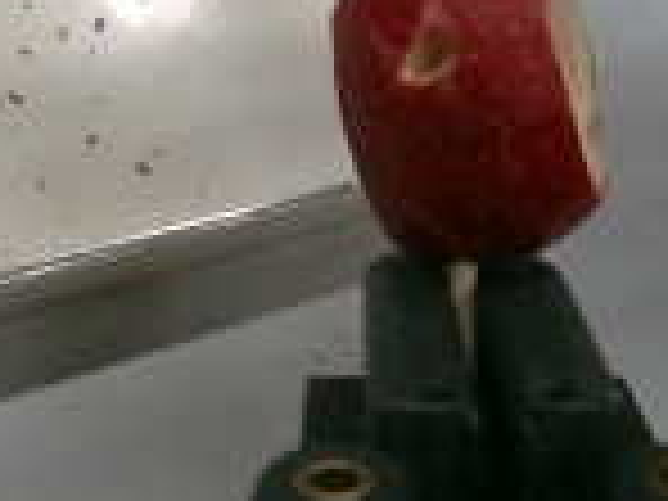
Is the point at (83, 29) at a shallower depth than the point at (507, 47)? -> Nope.
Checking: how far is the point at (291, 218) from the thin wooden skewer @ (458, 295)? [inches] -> 2.0 inches.
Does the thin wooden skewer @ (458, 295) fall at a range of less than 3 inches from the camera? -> Nope.
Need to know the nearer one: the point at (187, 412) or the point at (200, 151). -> The point at (187, 412).
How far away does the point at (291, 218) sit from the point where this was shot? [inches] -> 5.5 inches.
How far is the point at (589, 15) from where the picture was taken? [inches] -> 9.1 inches.
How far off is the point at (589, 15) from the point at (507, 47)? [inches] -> 6.3 inches.
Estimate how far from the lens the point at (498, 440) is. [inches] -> 3.1 inches.
